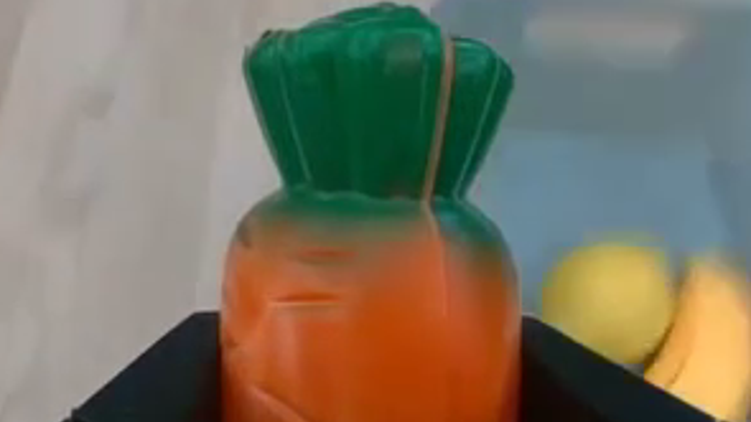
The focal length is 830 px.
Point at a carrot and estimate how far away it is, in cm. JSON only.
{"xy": [367, 339], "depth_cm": 8.7}
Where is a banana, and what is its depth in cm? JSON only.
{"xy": [708, 364], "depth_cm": 27.0}
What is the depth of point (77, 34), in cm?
37.3
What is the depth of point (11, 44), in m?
0.371
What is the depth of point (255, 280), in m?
0.093
